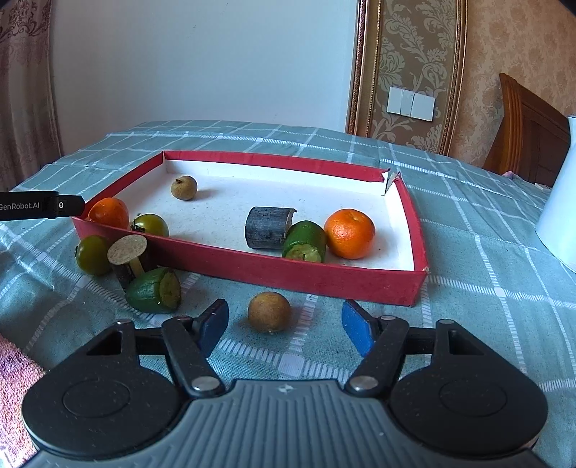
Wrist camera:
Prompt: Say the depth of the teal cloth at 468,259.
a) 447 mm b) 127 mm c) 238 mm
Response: c)

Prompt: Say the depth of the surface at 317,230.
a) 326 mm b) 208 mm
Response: b)

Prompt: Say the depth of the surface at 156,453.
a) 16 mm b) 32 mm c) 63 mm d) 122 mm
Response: b)

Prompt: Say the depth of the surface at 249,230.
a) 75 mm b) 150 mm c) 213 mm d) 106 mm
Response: c)

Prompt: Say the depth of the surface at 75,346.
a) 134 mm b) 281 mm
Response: a)

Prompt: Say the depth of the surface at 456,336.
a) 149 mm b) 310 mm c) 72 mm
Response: c)

